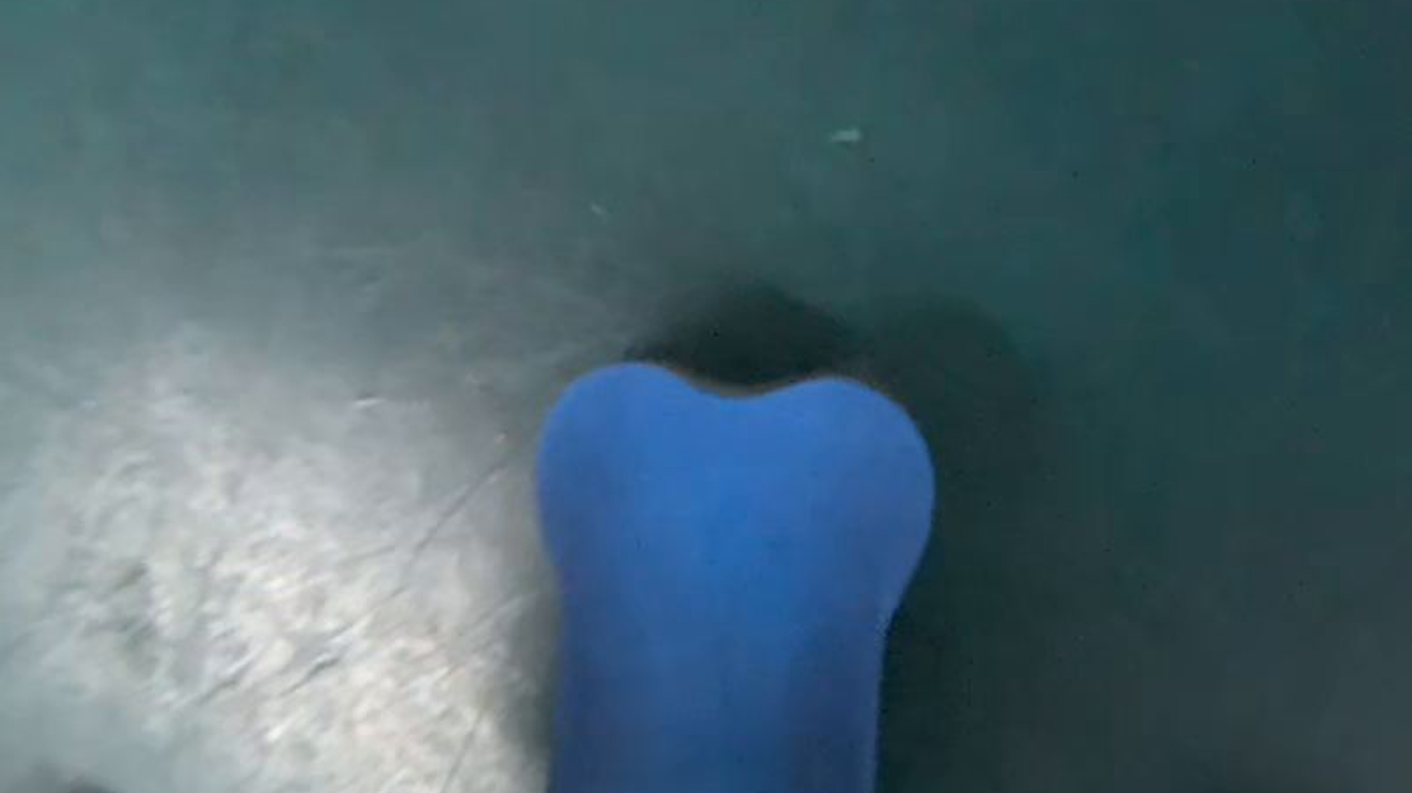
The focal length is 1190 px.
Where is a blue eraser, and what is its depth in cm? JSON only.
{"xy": [741, 518], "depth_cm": 11.0}
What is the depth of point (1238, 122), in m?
0.124
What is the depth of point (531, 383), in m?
0.132
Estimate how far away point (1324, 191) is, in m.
0.123
